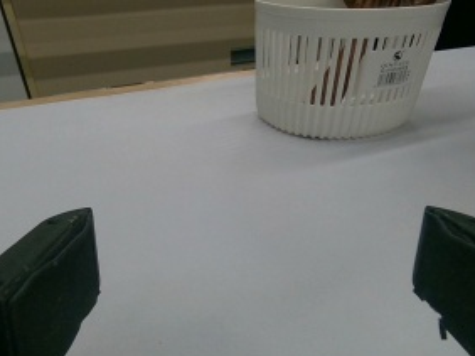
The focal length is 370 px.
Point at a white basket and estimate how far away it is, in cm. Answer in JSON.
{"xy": [342, 56], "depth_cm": 26.6}
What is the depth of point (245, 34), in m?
1.514
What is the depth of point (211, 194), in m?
0.246
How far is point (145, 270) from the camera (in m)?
0.189
